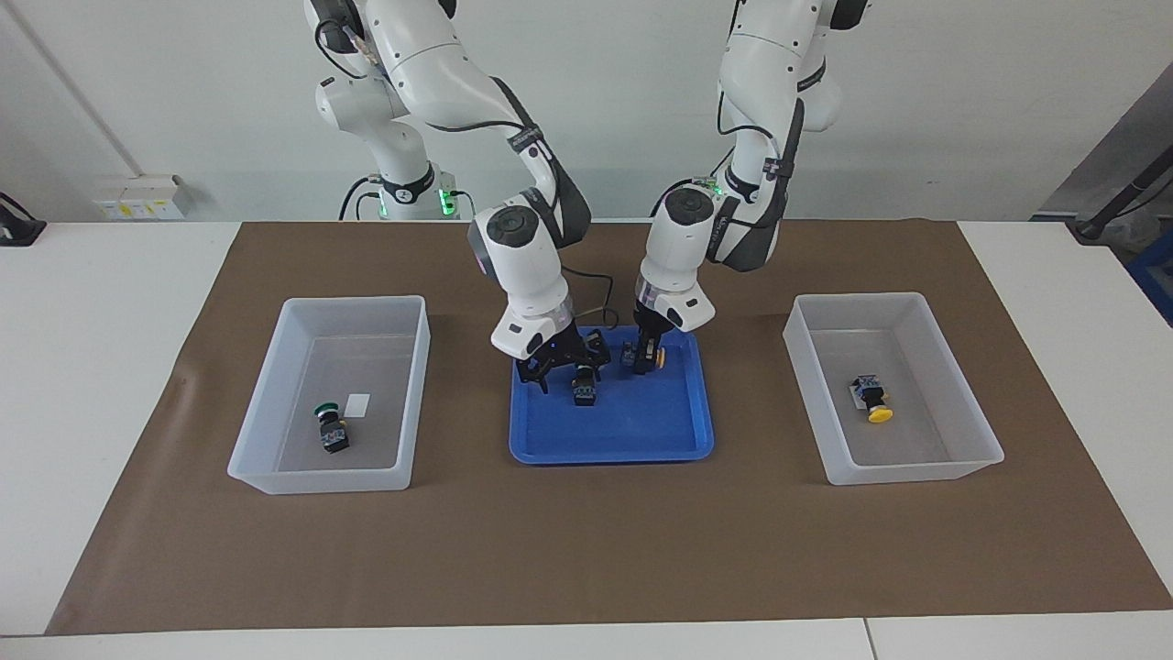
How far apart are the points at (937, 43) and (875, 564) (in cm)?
150.2
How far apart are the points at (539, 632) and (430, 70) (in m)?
0.766
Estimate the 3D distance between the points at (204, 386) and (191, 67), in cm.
109.9
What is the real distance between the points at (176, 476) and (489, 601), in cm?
54.0
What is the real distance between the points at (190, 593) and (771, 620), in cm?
81.8
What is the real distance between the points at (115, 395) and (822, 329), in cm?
126.9
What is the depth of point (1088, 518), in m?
0.889
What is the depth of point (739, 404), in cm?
98.9
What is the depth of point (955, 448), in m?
0.935
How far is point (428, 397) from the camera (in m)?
0.981
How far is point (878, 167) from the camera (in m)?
1.951
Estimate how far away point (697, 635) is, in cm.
77.5
